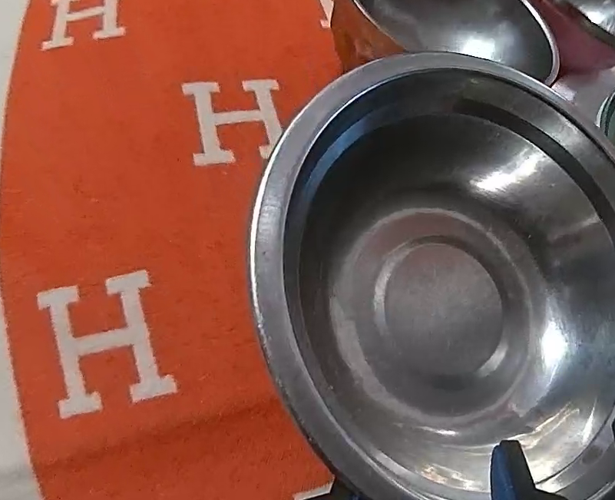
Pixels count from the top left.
Of the two, the surface at (155, 31) and the surface at (484, 93), the farther is the surface at (155, 31).
In camera coordinates, the surface at (509, 127) has a depth of 161 millimetres.
Ranking the surface at (74, 380) and the surface at (232, 168) by depth, the farther comes out as the surface at (232, 168).
The surface at (232, 168) lies at a distance from the surface at (335, 182) of about 63 millimetres.
The surface at (107, 333) sits 155 millimetres from the camera.
The z-distance from the camera to the surface at (335, 182) is 145 millimetres.
A string stretched from the surface at (509, 127) to the surface at (107, 333) would measure 162 millimetres.
